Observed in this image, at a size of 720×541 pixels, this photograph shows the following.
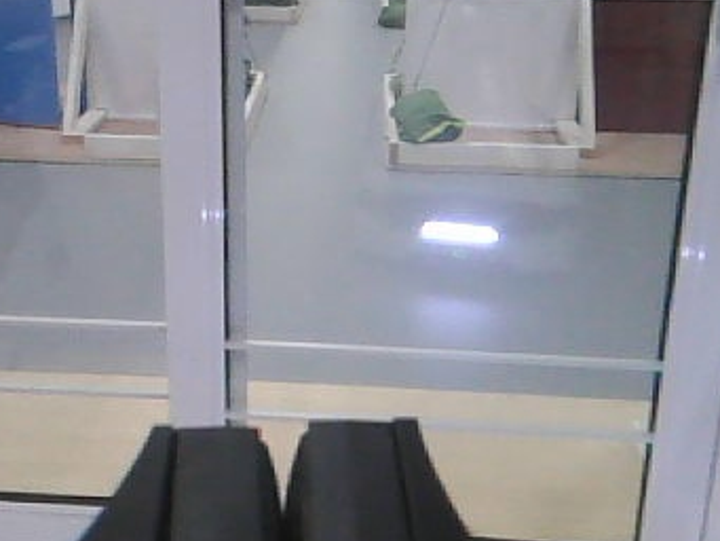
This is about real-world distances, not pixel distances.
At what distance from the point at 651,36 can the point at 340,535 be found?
1234 mm

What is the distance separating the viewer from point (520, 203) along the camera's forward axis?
131.4 centimetres

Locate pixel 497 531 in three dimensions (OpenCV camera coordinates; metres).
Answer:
(0.190, 0.366, 1.495)

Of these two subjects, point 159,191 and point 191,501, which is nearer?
point 191,501

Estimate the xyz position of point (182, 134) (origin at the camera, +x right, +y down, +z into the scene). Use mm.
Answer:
(-220, -169, 1266)

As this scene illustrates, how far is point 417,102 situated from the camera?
4.166 ft

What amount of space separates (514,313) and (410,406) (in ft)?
0.600

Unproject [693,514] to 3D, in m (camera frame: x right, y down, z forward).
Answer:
(0.442, 0.325, 1.446)

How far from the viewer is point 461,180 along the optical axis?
1304 mm

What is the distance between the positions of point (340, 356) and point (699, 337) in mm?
453

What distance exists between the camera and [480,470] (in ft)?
4.785

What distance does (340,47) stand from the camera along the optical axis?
49.06 inches

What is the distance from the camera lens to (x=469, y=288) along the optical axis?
1.353 m

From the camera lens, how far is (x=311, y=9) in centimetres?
123.1

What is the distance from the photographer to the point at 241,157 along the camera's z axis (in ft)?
4.229

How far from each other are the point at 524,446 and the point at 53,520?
2.232 ft

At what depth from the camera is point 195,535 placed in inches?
3.61

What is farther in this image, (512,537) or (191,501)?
(512,537)

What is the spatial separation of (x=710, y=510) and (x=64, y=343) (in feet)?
2.944

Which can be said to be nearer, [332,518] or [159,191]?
[332,518]

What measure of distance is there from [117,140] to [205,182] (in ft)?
0.415
